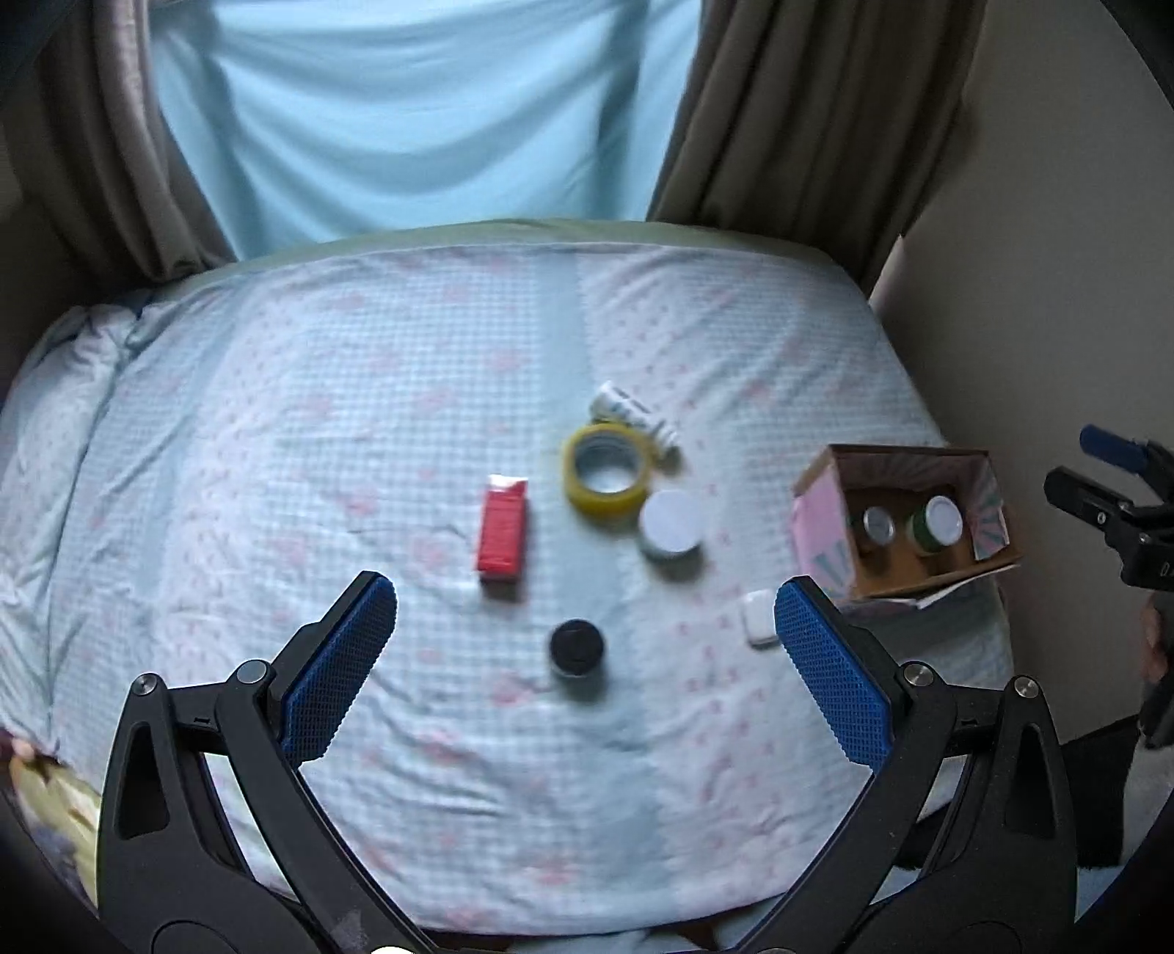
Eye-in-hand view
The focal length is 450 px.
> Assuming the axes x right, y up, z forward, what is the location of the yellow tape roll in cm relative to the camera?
(2.5, -2.1, 53.3)
